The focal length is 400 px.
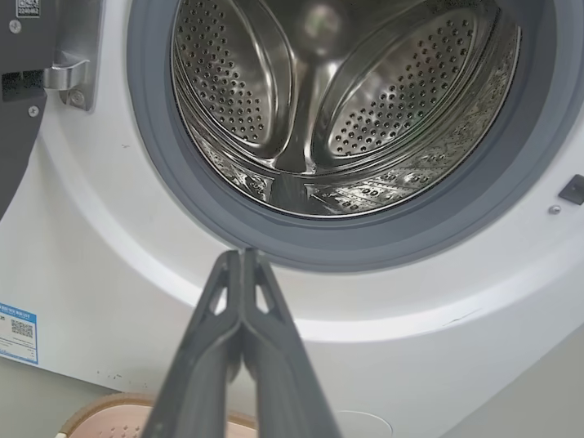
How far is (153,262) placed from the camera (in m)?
0.408

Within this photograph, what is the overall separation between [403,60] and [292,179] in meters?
0.266

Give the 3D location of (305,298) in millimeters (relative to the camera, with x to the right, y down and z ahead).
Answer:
(14, 86, 436)

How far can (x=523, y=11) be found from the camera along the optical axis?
32.8 cm

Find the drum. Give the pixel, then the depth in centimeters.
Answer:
[383,93], 70.3 centimeters

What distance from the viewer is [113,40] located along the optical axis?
0.298 metres

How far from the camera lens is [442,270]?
1.349 feet

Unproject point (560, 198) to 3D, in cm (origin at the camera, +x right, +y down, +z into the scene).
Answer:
(22.6, -1.7, 36.3)

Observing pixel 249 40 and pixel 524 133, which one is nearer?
pixel 524 133

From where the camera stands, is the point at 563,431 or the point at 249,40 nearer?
the point at 249,40

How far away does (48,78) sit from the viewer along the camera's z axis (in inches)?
10.77

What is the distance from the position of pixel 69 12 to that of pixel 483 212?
0.367 meters

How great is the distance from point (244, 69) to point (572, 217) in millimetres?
510

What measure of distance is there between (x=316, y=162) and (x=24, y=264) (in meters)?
0.516

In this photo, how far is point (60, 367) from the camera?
49.9 cm

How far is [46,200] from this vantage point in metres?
0.353

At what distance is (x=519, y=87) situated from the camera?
35.6 cm

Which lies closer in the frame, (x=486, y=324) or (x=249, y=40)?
(x=486, y=324)
